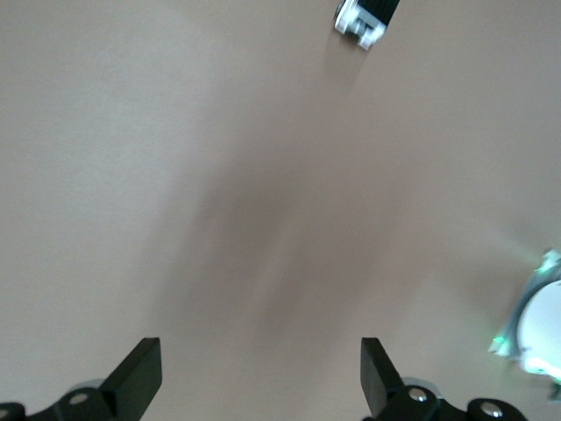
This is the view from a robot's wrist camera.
Aligning the TCP with the jeep toy at pixel (x=367, y=17) requires a shift to the right.
In the pointing direction, the distance still to close between the jaws and the jeep toy at pixel (x=367, y=17) is 0.233 metres.
In this camera frame, the fingers aim at the jeep toy at pixel (x=367, y=17) once they move up.
